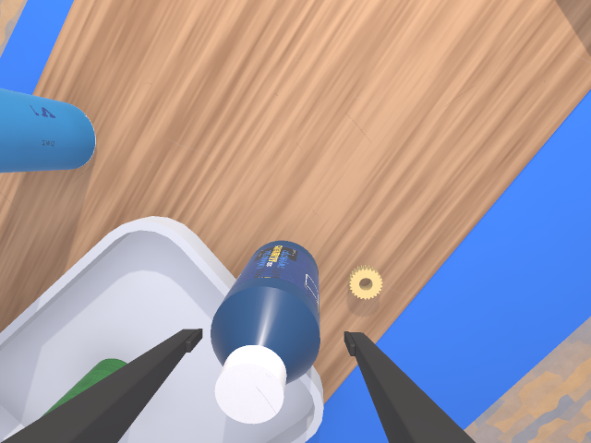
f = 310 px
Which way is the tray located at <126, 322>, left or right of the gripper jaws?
Left, no doubt.
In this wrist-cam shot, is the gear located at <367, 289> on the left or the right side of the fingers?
Should be right.
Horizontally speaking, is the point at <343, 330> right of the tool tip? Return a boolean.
True
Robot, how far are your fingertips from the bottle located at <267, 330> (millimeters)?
About 4 millimeters from the bottle located at <267, 330>.
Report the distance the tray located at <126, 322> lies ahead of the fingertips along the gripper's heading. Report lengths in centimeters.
I'd say 13.5 centimeters.
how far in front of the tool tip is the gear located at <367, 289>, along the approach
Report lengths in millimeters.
110 millimeters.
